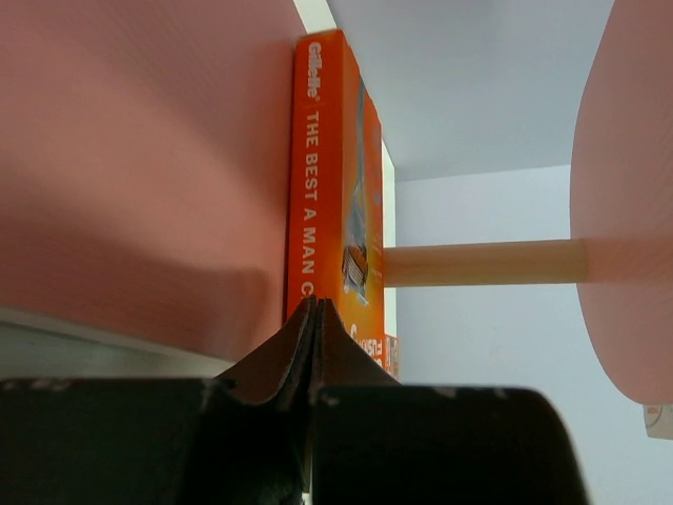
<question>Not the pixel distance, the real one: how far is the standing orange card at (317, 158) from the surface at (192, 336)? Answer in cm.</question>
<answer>~10.1 centimetres</answer>
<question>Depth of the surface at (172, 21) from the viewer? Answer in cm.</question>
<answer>~11.8 centimetres</answer>
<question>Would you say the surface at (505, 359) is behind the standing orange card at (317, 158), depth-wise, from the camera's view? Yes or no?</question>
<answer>yes</answer>
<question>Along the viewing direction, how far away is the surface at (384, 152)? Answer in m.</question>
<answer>~0.604 metres</answer>
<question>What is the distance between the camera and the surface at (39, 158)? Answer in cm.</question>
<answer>~7.9 centimetres</answer>
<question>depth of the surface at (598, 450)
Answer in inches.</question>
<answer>~22.3 inches</answer>
